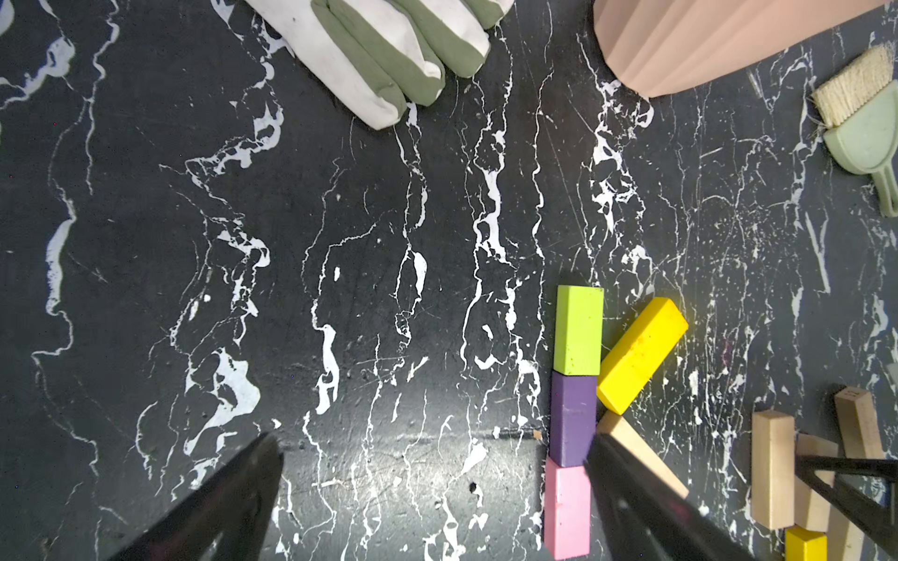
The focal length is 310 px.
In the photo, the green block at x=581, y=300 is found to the right of the gripper.
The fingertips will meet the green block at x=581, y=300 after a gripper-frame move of 103mm to the right, 31mm down and 134mm forward.
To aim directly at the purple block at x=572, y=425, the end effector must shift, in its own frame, down.
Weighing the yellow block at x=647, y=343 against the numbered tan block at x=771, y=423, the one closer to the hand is the yellow block.
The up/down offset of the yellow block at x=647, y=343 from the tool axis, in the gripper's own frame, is 66mm down.
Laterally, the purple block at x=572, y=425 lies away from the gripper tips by 95mm to the right.
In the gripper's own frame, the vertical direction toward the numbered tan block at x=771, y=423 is down.
